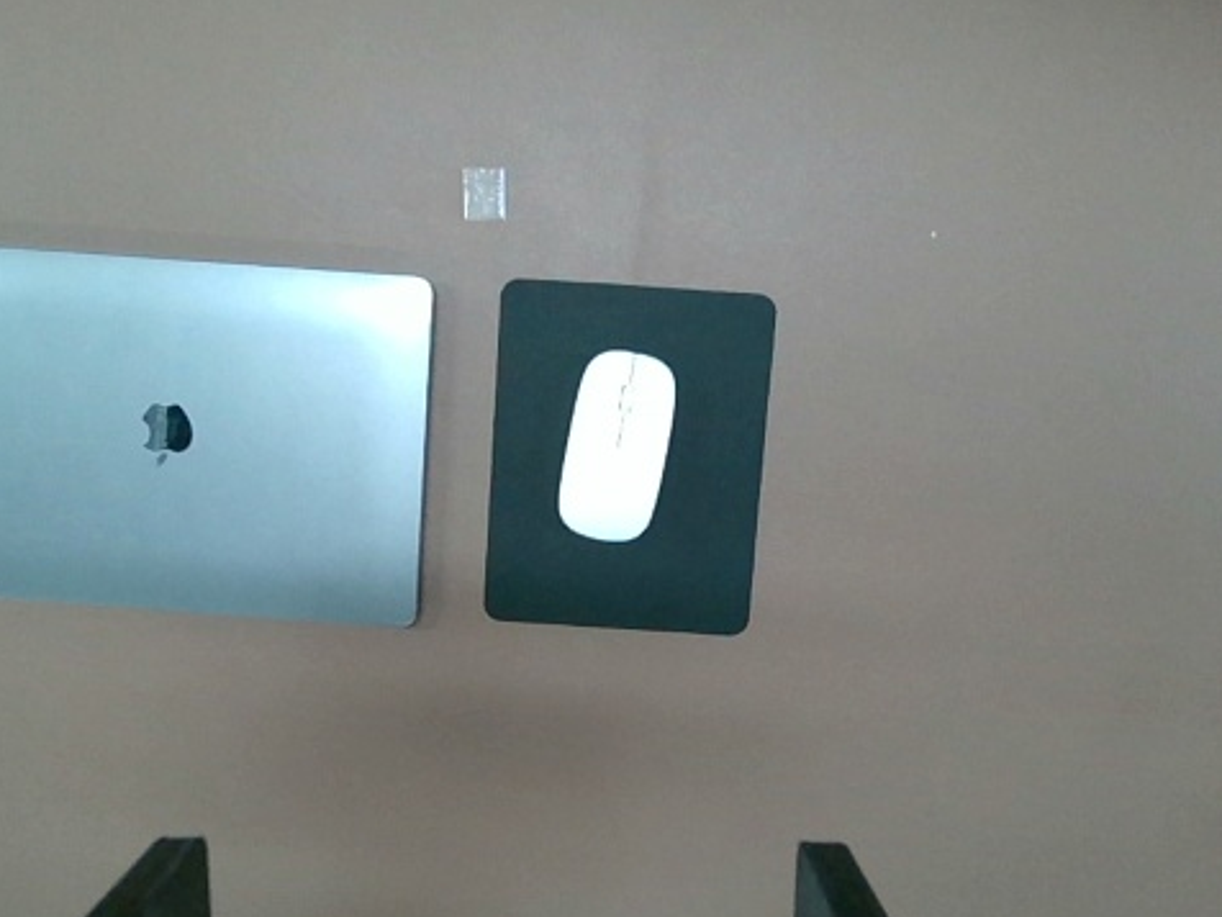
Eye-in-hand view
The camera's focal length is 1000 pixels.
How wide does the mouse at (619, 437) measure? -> ~6 centimetres
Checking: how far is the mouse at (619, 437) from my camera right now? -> ~60 centimetres
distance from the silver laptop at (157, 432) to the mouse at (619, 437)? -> ~28 centimetres
